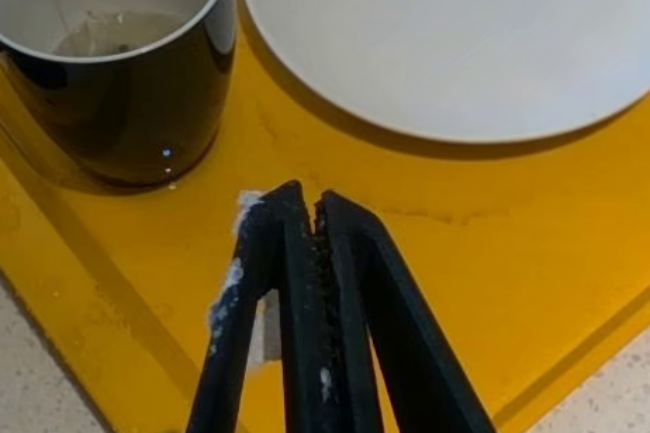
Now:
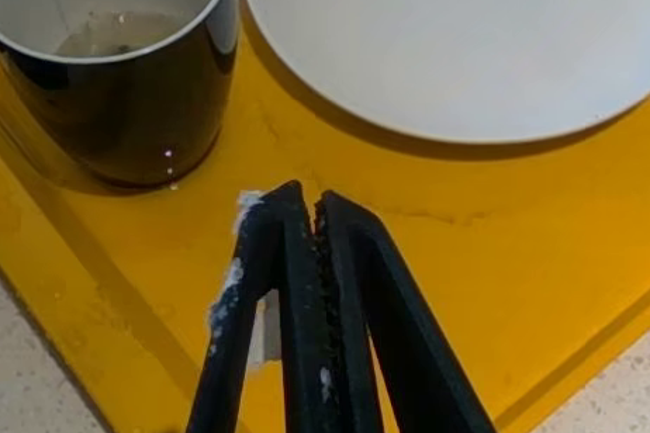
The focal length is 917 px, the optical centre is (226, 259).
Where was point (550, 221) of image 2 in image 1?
[547, 220]
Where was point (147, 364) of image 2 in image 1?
[145, 364]
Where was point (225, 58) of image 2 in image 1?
[224, 57]
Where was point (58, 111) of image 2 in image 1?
[56, 111]
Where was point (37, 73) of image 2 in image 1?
[36, 73]
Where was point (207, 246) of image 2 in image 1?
[206, 246]
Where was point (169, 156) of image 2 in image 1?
[167, 156]
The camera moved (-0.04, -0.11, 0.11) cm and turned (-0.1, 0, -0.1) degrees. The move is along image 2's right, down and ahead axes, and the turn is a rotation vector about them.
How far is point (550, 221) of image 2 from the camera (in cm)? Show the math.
Match in image 1: (547, 220)
Lens distortion: small
Corrected for the turn = (547, 220) rotated by (0.1, 0, 0.1) degrees = (547, 219)
Parallax in x = 547 - 550 = -3 px, too small to triangulate
Depth ≈ 35.8 cm
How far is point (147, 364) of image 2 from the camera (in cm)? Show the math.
Match in image 1: (145, 364)
Lens distortion: small
Corrected for the turn = (145, 364) rotated by (0.1, 0, 0.1) degrees = (145, 362)
Parallax in x = 145 - 147 = -2 px, too small to triangulate
Depth ≈ 31.2 cm
